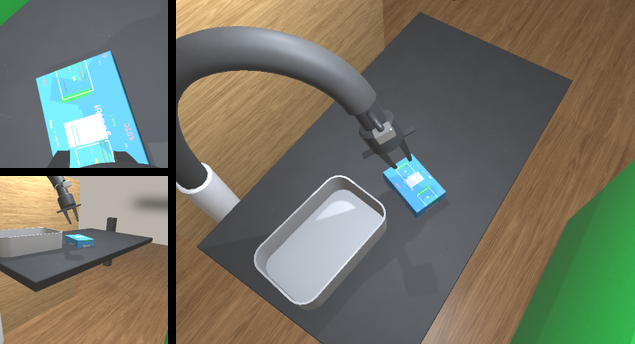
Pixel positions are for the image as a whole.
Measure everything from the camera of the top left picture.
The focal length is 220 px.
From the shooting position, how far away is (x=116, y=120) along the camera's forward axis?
0.743 feet

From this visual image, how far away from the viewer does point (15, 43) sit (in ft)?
1.057

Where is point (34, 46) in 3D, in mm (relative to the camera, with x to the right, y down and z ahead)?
(-71, -52, 312)

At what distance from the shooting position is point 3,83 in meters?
0.315

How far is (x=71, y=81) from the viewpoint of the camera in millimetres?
248

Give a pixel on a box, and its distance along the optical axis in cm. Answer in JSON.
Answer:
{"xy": [90, 112], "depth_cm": 23.5}

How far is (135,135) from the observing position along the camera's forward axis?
0.719 feet

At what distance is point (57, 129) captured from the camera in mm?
242

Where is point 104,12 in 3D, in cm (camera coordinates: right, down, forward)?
(2.6, -9.3, 29.1)

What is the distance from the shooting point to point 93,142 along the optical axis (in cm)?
22.9

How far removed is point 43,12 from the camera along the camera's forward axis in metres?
0.318
